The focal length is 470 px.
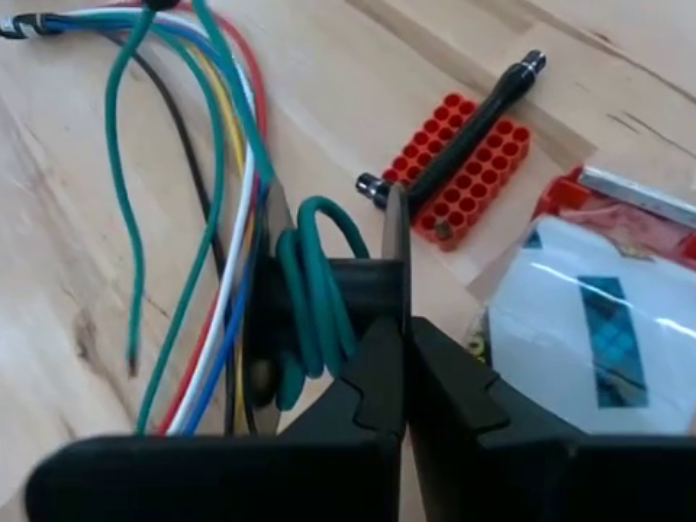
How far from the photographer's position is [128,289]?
0.262m

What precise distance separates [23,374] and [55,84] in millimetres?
202

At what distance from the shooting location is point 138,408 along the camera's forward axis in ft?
0.783

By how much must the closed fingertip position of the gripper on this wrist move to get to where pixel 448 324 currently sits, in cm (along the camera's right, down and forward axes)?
(3.1, 1.0, 9.6)

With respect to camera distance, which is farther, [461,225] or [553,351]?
[461,225]

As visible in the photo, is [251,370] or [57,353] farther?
[57,353]

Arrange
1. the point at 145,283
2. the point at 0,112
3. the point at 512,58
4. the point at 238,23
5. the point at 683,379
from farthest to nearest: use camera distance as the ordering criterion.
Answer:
the point at 0,112 → the point at 238,23 → the point at 145,283 → the point at 512,58 → the point at 683,379

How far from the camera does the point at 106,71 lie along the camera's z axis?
0.321 meters

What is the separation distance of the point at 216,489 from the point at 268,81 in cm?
27.3

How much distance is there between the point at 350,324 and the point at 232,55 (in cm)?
23.4

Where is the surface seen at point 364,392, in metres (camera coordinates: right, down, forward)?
(0.002, 0.019, 0.069)

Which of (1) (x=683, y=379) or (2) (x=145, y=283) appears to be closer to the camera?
(1) (x=683, y=379)

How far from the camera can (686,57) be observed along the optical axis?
8.12 inches

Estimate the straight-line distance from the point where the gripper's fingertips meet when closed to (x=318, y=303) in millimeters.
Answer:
21

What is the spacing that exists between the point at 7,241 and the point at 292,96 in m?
0.205

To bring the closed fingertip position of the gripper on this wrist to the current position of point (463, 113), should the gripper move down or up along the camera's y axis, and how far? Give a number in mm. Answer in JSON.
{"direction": "up", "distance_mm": 87}

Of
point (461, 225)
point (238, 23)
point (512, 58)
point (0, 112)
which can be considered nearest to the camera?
point (461, 225)

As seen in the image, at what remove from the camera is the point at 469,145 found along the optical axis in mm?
206

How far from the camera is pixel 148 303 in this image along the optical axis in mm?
255

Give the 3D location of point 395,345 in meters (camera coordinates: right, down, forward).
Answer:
(0.009, 0.016, 0.088)

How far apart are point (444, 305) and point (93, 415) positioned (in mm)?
188

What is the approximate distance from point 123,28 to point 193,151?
12.9cm

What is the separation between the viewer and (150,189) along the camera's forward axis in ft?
0.914

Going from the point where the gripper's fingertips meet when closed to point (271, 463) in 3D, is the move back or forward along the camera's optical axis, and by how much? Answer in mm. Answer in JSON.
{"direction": "back", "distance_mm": 74}

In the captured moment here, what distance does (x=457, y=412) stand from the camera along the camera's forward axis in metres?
0.065

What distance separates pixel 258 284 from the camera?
0.376ft

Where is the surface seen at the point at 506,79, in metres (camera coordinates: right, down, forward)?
(0.073, -0.083, 0.212)
